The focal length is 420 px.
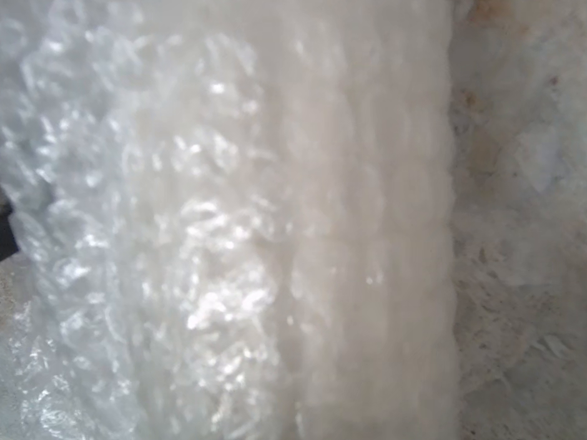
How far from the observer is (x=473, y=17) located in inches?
3.87

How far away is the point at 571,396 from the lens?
3.61 inches

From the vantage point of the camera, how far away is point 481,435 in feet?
0.327

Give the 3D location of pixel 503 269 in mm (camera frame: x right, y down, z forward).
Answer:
(51, 11, 97)

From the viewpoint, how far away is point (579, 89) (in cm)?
9.0

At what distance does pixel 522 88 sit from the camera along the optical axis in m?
0.095

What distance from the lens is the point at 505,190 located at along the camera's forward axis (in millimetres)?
97

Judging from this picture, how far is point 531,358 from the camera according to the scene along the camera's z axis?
0.095 meters

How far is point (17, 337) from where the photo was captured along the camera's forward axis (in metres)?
0.167

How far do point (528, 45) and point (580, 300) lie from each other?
2.18 inches

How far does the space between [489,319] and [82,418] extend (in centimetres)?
14.2

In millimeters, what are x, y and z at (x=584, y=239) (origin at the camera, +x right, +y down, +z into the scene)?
(66, 4, 90)

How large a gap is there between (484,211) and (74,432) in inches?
6.15

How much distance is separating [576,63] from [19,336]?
19.8cm

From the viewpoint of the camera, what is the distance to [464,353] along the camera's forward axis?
0.101 meters

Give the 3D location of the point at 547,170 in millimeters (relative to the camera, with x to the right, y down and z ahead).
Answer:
(59, -10, 93)
